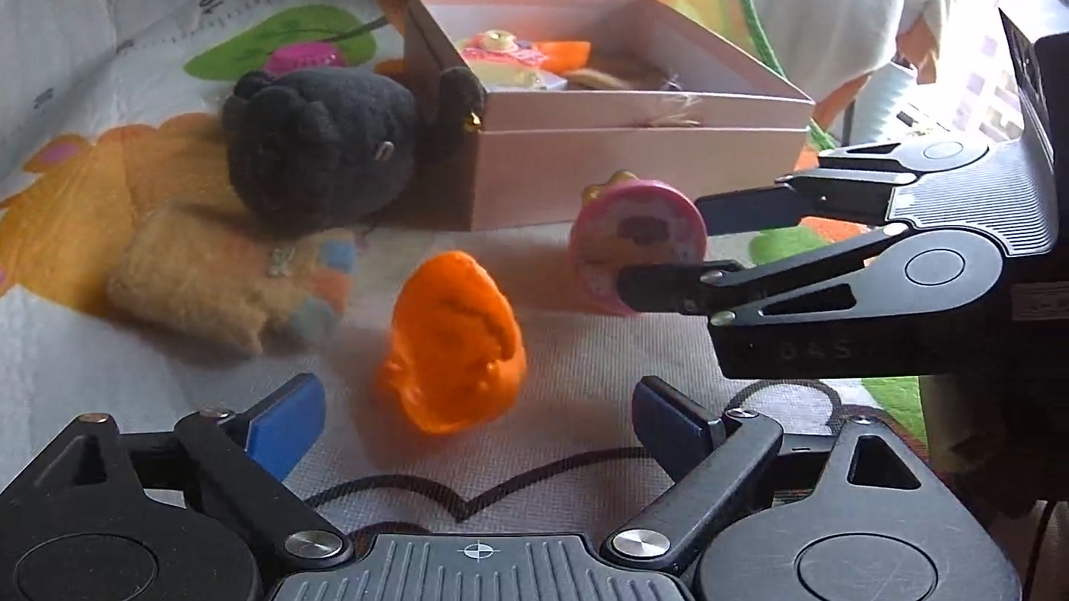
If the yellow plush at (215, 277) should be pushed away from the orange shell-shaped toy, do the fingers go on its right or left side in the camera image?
right
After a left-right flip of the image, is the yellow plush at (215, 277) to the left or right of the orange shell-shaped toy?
right
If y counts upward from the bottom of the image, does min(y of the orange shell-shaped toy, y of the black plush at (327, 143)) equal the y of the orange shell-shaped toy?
yes
